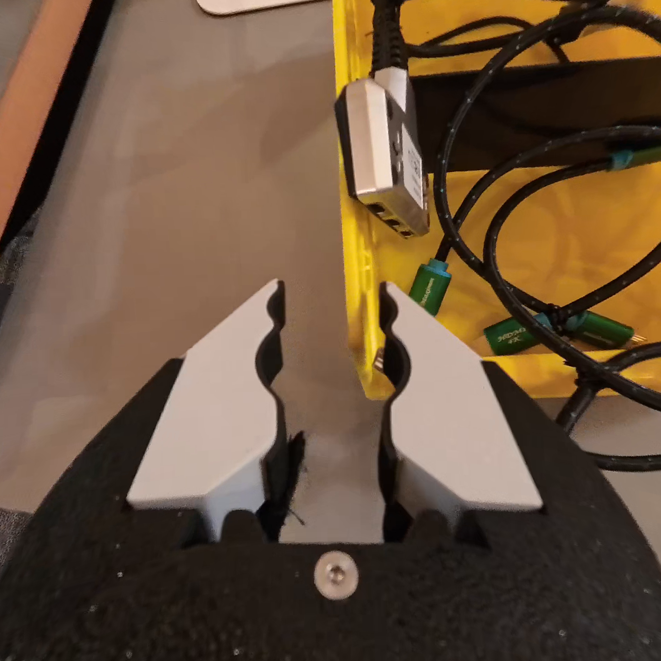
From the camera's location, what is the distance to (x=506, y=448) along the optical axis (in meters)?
0.072

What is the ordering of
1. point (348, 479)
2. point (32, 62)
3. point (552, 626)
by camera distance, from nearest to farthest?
point (552, 626) → point (348, 479) → point (32, 62)

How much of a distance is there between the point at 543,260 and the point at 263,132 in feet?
0.720

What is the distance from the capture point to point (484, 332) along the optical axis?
0.686 ft

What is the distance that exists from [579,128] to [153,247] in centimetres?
28.2

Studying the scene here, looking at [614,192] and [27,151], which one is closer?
[614,192]

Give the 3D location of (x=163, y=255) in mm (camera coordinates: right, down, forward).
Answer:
(-120, -54, 262)

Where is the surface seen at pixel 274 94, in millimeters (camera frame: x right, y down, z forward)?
(-45, -188, 285)

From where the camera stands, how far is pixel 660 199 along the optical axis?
224 millimetres

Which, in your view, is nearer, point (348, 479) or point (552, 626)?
point (552, 626)

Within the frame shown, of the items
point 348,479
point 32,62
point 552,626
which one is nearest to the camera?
point 552,626

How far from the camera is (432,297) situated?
21.0 centimetres

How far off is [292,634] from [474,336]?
0.652ft

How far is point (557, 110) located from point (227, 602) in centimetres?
25.1

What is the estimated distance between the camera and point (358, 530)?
0.205 meters

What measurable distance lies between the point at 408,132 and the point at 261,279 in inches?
5.29

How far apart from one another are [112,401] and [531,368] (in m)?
0.247

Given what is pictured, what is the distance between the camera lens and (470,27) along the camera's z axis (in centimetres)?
27.2

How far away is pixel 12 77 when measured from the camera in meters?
0.256

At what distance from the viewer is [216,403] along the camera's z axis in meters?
0.081

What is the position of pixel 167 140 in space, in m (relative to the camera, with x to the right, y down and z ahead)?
(-0.129, -0.151, 0.287)

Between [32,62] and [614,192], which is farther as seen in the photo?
[32,62]

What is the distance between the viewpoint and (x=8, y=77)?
255 millimetres
